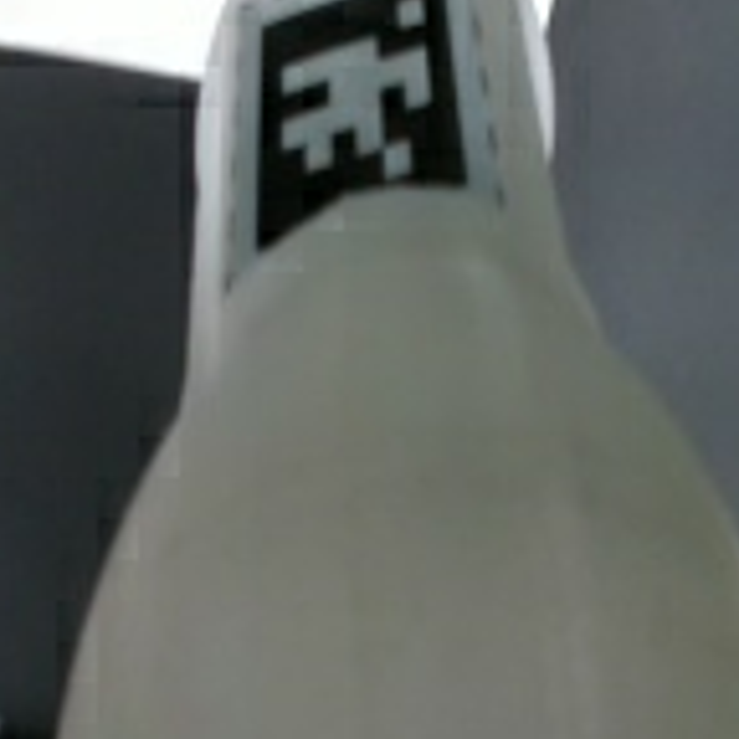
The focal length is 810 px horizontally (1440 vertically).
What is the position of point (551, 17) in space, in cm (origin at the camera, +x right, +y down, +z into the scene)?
(5.3, -5.8, 23.6)

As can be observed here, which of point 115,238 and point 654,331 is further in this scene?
point 654,331

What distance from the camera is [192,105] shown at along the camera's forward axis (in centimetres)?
23.9

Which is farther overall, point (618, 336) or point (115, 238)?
point (618, 336)

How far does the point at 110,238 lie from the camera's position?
25.7cm

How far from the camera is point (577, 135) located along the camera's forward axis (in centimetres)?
25.5

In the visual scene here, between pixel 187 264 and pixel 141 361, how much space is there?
0.03m

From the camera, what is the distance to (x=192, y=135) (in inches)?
9.59

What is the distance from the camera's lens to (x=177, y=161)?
24.7cm

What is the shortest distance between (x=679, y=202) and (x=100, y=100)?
0.18 meters

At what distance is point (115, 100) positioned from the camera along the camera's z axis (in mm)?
237

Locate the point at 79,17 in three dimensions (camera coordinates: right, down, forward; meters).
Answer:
(-0.068, -0.046, 0.187)

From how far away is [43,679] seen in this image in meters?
0.35

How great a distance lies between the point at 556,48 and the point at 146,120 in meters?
0.12

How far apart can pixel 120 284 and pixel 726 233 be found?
0.20 metres

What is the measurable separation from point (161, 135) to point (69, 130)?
0.088ft

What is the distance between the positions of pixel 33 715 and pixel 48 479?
9.6 cm

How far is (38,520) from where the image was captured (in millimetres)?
310

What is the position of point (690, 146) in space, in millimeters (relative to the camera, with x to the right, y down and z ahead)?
(102, -40, 260)

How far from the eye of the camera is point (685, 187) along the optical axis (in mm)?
267
